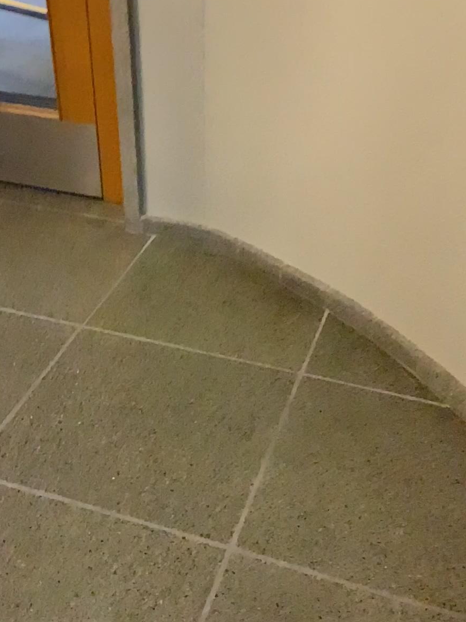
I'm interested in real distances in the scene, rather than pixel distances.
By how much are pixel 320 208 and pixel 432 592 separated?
1.21 metres

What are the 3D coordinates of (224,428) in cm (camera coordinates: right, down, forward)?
(-2, 32, 234)

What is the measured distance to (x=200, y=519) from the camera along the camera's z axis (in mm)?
2069

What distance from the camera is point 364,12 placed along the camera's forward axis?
223 cm

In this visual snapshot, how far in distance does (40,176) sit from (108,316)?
0.91 meters

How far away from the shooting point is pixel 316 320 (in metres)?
2.76

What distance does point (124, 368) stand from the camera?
2.55m

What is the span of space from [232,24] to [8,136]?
1.19 m

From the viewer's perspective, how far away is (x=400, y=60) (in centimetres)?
219

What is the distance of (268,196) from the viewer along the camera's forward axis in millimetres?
2807

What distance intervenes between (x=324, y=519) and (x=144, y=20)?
168 centimetres

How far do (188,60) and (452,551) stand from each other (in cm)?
172

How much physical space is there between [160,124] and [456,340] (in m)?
1.28

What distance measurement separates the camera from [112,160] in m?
3.24

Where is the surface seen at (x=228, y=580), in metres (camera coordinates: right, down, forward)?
(-0.01, 0.61, 1.93)

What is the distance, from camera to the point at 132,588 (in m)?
1.90

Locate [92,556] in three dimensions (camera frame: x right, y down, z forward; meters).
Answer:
(-0.33, 0.58, 1.97)

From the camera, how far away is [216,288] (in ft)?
9.58
